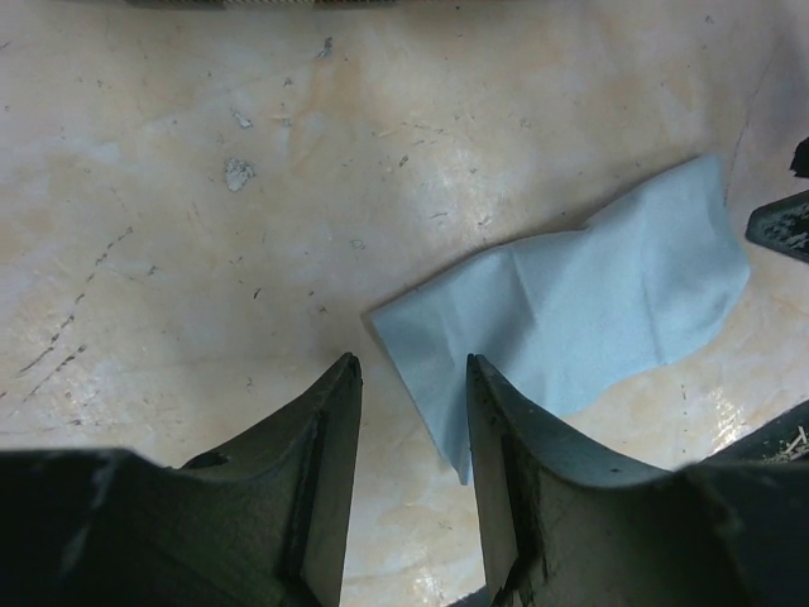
Say whether the light-blue cloth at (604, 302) is less than 3.8 centimetres from the pincer tips.

No.

